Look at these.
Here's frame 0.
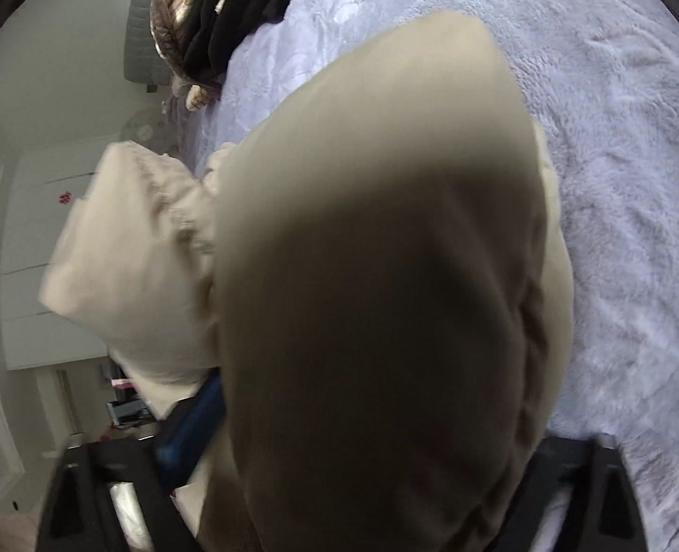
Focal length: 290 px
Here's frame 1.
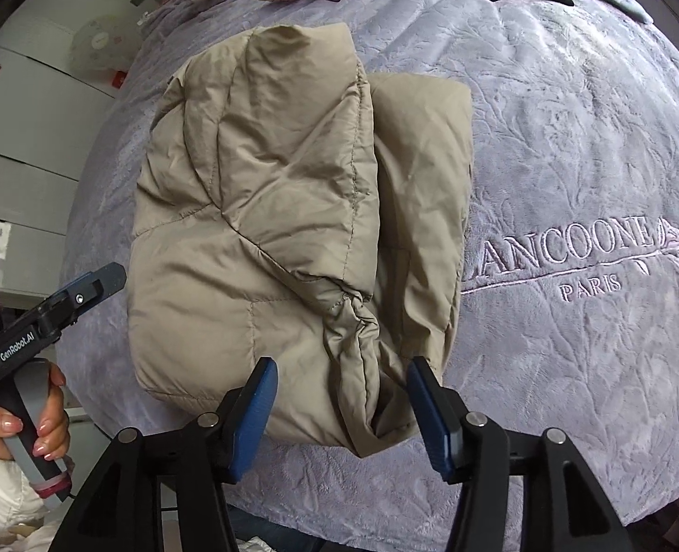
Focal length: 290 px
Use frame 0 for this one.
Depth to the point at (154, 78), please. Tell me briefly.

Its depth is about 4.2 feet.

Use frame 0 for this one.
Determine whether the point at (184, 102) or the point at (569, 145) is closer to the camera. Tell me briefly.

That would be the point at (569, 145).

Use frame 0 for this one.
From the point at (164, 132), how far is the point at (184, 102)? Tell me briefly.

Best guess: 2.9 feet.

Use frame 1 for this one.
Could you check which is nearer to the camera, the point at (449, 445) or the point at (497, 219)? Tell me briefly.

The closer one is the point at (449, 445).

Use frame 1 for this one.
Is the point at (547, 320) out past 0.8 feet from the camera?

Nope.

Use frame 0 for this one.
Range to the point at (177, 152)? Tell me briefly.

The depth is 6.6 feet.

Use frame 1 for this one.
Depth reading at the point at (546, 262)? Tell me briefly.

About 0.6 feet.

